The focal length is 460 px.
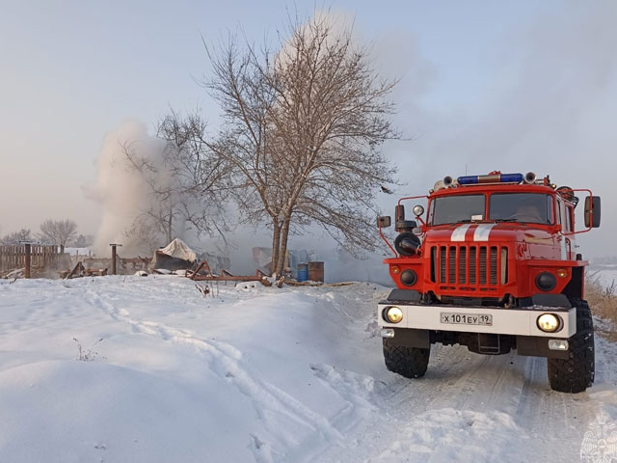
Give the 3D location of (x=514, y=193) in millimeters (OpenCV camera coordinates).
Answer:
(2887, -536, 6458)

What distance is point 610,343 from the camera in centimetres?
843

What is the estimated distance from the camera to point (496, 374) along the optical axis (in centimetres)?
643

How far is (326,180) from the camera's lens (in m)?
13.3

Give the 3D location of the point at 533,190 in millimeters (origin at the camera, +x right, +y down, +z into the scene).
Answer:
(3122, -570, 6379)

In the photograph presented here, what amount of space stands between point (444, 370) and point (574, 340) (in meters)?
2.04

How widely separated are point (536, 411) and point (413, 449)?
6.26 ft

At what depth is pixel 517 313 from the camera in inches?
194

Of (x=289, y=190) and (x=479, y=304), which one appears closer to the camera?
(x=479, y=304)

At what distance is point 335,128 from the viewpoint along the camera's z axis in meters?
12.9

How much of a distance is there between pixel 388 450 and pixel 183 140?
13783 millimetres

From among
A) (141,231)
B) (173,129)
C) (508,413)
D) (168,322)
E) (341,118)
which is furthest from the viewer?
(141,231)

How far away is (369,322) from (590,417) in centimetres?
535

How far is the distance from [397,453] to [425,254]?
100 inches

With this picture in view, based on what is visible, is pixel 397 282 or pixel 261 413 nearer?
pixel 261 413

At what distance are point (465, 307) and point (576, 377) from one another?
1.60 m

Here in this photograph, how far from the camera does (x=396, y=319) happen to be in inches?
219

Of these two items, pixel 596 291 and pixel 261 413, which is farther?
pixel 596 291

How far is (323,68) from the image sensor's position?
1299cm

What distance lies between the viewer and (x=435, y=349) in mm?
8194

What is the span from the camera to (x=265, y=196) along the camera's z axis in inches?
563

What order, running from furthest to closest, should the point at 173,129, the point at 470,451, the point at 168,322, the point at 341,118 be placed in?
the point at 173,129
the point at 341,118
the point at 168,322
the point at 470,451

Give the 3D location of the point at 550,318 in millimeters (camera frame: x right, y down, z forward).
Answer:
(2540, 912, 4816)
